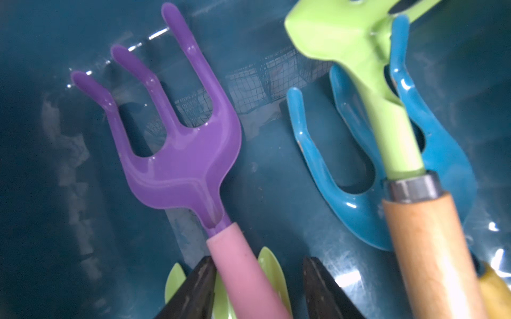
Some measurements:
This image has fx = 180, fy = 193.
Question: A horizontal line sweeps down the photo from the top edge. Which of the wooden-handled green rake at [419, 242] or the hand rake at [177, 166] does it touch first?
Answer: The hand rake

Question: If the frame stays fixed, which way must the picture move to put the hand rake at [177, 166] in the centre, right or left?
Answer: Right

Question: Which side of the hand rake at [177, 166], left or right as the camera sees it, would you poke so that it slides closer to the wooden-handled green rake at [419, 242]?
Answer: Left

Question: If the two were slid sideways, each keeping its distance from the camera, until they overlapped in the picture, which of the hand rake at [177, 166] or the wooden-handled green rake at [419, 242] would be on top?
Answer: The wooden-handled green rake

